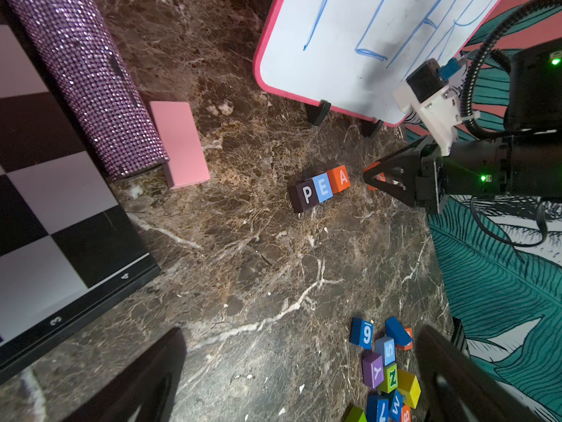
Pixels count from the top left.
**Question:** How close are the fingertips to the pink block at (187, 170), distance-wise in inches? Format: JSON
**Answer:** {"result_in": 5.6}

**Question:** I want to know how far the checkerboard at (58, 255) is from the camera. Measure in inches. Format: JSON
**Answer:** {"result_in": 4.7}

**Question:** Which direction and how far sideways to align the fingertips with the checkerboard in inches? Format: JSON Count right as positive.
**Answer:** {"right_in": -4.8}

**Question:** Along the gripper's forward direction, how far do the fingertips have left to the pink-edged whiteboard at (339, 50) in inches? Format: JSON
**Answer:** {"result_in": 9.0}

**Question:** Is the gripper going to be short of the glittery purple cylinder at (65, 27) even after moving 7 inches in the direction it points? Format: JSON
**Answer:** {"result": false}

**Question:** Please tell me how far I should go up or down in the gripper's frame to center on the pink-edged whiteboard. Measure in inches. Format: JSON Use signs: + is down.
**Answer:** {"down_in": -4.4}

**Question:** Work out how much the end effector should move sideways and vertically to point at the glittery purple cylinder at (65, 27). Measure in inches. Format: JSON Use signs: + is right and down.
**Answer:** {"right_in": -4.9, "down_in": -4.4}

